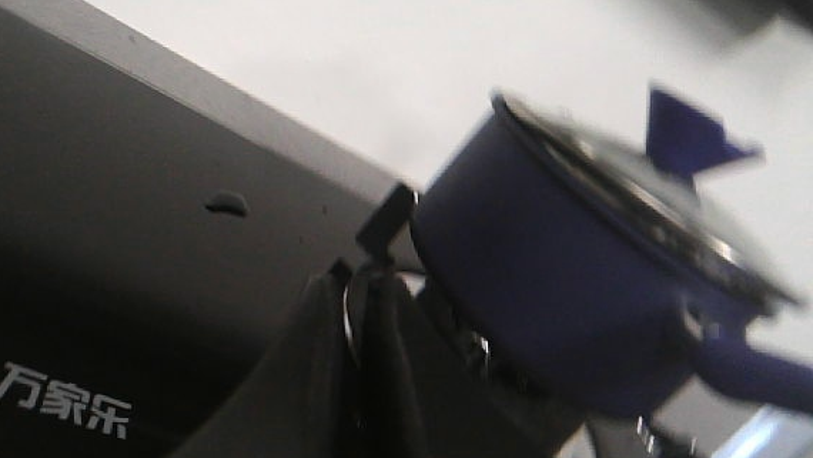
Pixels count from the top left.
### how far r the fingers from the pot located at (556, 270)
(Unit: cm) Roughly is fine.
~21 cm

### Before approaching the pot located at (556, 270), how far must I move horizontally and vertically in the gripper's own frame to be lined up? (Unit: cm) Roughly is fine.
right by 9 cm, down by 9 cm

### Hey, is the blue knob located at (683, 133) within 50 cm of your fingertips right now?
yep

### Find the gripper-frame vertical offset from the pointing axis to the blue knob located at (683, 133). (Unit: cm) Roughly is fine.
down by 5 cm

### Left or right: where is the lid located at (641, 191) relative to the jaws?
right

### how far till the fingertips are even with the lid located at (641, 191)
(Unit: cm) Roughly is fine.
~16 cm

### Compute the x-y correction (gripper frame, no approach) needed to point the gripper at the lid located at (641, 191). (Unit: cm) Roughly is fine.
right by 12 cm, down by 5 cm

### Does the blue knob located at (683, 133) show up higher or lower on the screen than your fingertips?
higher

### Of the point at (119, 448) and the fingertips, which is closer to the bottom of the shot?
the point at (119, 448)

